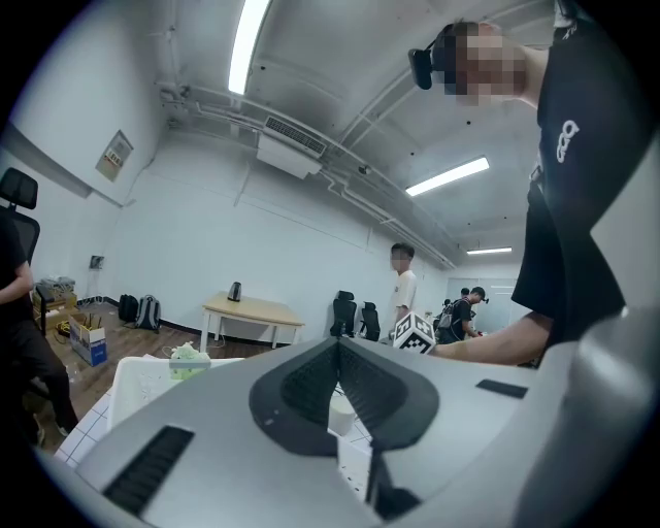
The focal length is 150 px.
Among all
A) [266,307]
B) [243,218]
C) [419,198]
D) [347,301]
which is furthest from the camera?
[419,198]

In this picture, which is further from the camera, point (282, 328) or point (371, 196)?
point (371, 196)

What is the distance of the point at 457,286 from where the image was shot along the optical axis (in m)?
4.50

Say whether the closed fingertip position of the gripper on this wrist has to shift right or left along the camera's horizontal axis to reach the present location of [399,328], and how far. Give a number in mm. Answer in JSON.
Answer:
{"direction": "right", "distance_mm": 145}

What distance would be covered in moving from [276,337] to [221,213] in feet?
6.98

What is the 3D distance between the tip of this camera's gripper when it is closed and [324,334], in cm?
297.3

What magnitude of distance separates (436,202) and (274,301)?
418.4 centimetres

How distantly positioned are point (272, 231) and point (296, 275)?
0.83 meters

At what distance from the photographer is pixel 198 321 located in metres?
1.80

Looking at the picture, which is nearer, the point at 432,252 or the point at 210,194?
the point at 210,194

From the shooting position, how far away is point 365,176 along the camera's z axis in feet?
8.79

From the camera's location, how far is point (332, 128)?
198.9cm

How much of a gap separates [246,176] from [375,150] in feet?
7.44

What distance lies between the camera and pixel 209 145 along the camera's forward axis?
184.0cm

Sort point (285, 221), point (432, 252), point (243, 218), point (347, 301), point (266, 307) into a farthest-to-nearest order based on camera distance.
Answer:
point (432, 252) > point (347, 301) > point (285, 221) > point (243, 218) > point (266, 307)

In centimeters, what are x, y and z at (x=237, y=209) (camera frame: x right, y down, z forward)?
(-148.7, -83.0, 213.9)

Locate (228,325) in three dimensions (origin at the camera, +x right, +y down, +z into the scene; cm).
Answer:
(-157.3, 93.8, 199.3)

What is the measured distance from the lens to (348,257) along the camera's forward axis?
10.153ft

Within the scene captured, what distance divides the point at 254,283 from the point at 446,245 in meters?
5.79

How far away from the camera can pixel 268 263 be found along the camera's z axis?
2.37 m

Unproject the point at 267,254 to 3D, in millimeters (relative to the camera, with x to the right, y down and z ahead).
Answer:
(-1041, -140, 2362)

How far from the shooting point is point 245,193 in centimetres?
219.5

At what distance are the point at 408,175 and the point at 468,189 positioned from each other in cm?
135.4

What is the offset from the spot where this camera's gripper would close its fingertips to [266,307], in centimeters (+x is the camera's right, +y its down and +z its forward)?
(-84.9, 51.4, 172.9)

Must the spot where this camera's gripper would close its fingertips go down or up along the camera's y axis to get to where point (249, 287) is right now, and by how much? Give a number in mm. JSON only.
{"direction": "down", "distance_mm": 318}

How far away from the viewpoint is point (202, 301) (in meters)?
1.85

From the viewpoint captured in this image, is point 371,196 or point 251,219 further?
point 371,196
